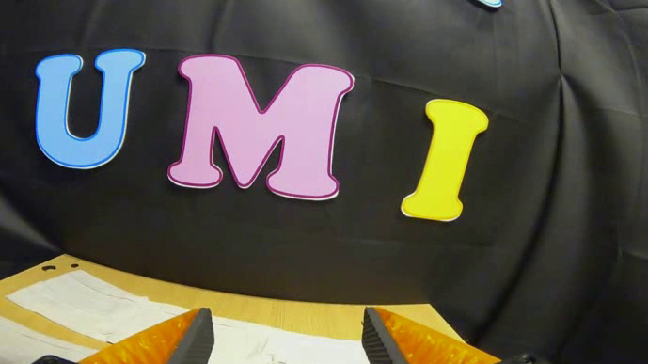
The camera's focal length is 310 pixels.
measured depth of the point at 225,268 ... 62 centimeters
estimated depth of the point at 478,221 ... 71 centimeters
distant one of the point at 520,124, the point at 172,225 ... the point at 520,124
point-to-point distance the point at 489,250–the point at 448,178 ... 31 centimeters
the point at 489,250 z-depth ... 75 centimeters
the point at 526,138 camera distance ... 69 centimeters
